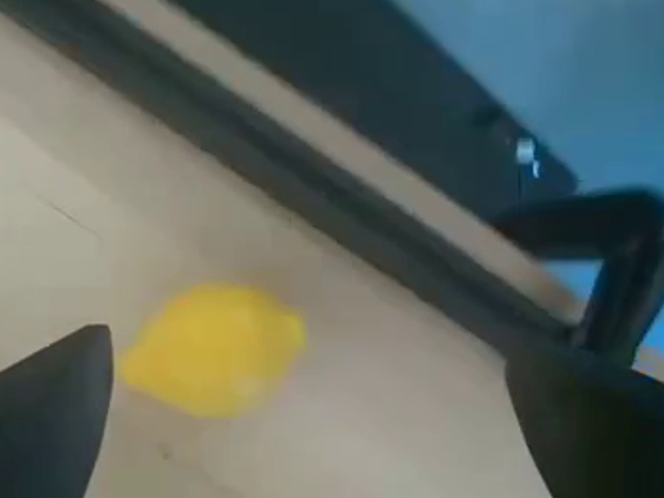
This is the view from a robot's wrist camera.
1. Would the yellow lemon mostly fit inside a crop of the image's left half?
Yes.
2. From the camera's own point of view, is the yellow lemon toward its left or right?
Left.
